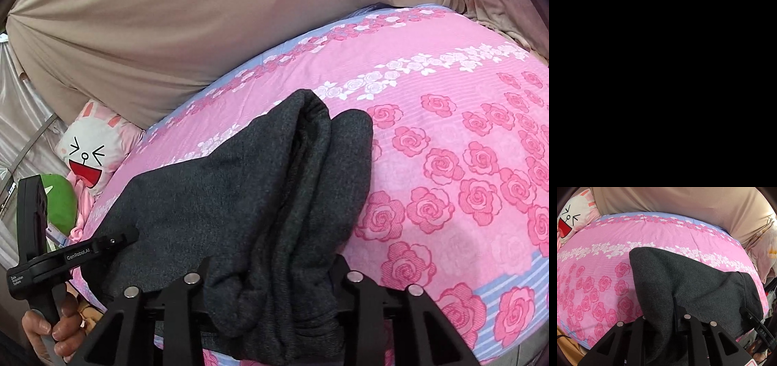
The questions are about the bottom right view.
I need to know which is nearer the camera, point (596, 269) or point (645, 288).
point (645, 288)
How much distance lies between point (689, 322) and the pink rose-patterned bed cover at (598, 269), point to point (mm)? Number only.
208
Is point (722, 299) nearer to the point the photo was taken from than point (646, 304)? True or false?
false
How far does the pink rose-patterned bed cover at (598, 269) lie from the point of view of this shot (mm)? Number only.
149
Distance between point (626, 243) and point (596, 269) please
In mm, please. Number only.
113
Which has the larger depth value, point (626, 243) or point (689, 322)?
point (626, 243)
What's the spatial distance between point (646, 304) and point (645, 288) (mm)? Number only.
22
